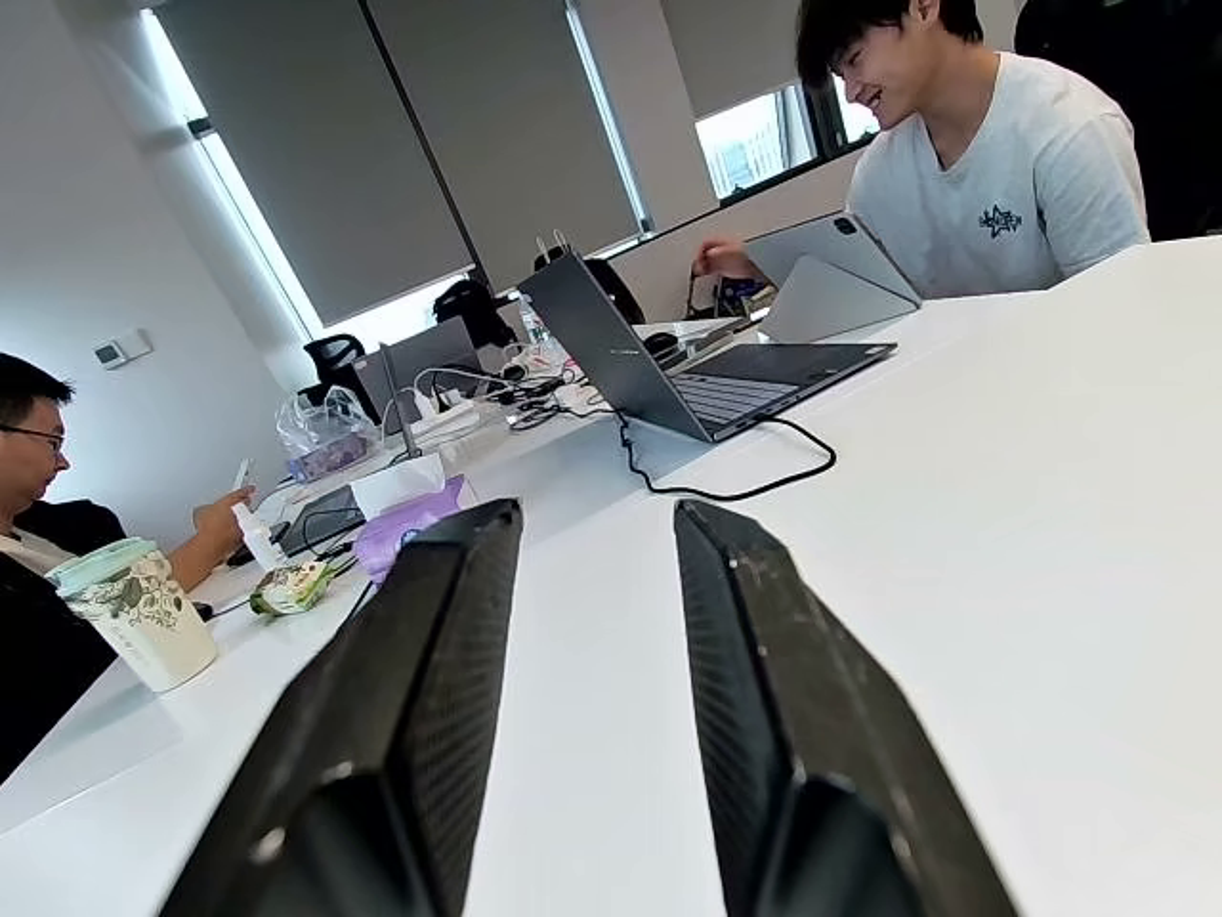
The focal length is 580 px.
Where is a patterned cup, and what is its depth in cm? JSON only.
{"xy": [128, 618], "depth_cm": 53.1}
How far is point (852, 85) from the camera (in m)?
0.858
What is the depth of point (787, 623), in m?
0.064
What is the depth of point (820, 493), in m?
0.442
